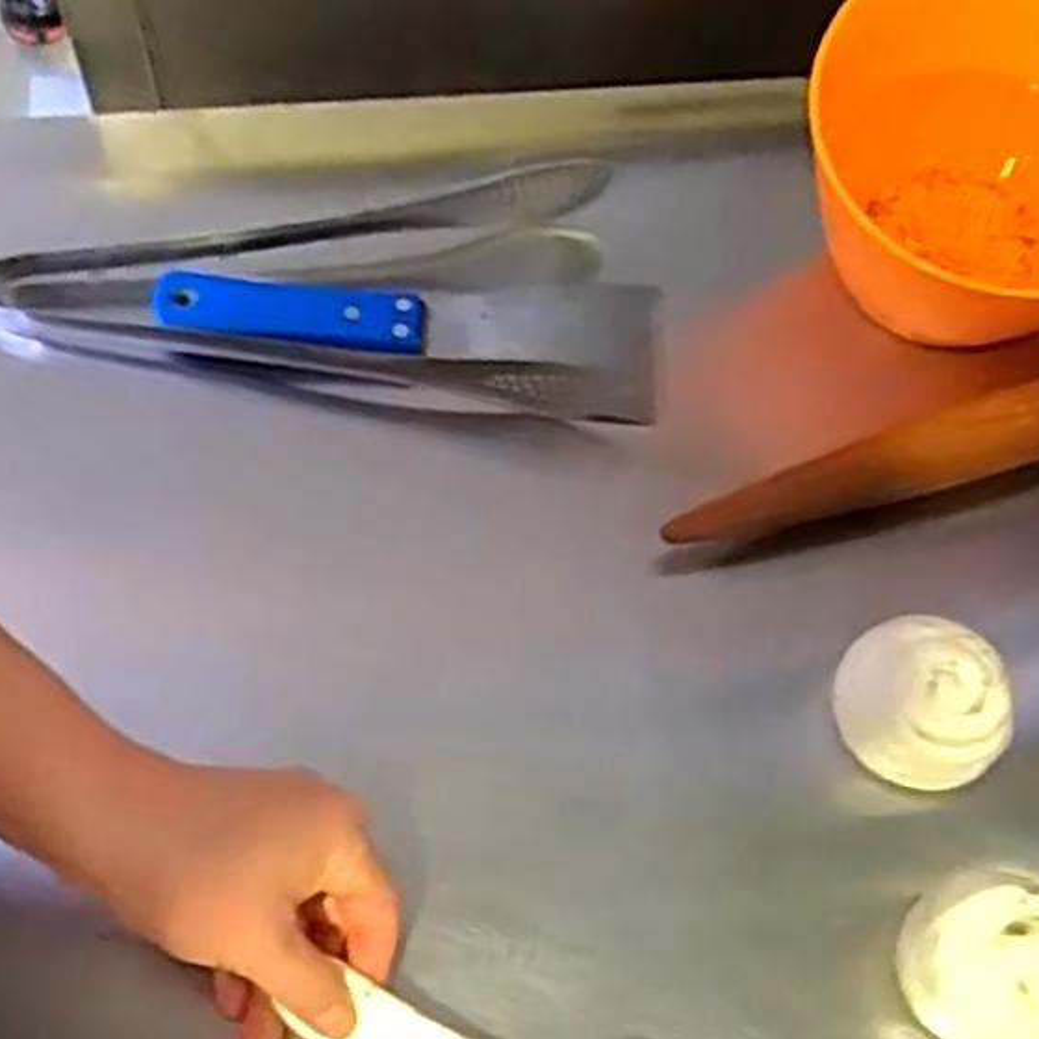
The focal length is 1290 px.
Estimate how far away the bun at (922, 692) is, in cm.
47.6
